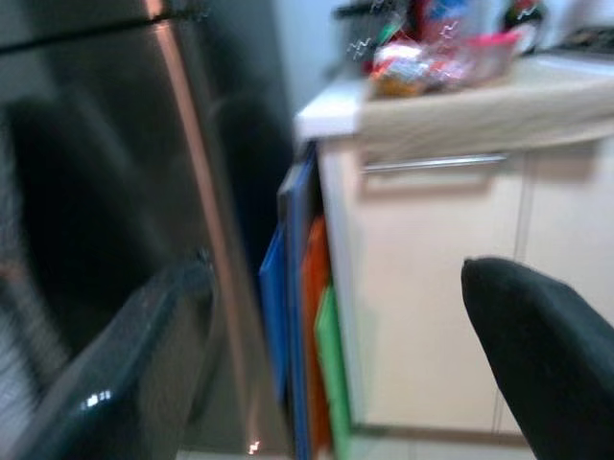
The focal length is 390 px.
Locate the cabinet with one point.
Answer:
(441, 287)

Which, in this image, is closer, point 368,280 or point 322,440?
point 368,280

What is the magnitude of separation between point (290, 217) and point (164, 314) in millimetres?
467

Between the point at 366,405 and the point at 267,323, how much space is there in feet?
1.410

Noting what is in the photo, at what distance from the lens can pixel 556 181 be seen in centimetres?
54.6

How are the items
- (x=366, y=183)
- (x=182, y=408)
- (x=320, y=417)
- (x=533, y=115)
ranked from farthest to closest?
1. (x=320, y=417)
2. (x=366, y=183)
3. (x=533, y=115)
4. (x=182, y=408)

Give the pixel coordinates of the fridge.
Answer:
[115,191]

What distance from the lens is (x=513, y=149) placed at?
0.515m

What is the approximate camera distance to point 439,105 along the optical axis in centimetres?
50.4

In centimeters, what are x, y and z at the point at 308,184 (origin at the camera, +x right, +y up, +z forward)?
(-0.3, 6.5, 57.1)

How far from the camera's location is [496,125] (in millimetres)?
503

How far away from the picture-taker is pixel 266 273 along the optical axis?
512 mm

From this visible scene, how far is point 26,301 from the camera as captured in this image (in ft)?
1.882

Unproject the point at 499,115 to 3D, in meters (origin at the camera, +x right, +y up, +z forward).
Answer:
(0.240, 0.145, 0.497)

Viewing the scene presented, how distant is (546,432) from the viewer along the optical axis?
0.071 m

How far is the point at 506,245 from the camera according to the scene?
60.3 centimetres

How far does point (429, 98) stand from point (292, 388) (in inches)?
20.57

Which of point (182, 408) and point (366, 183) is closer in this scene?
point (182, 408)

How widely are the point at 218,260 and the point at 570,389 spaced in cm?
60.9
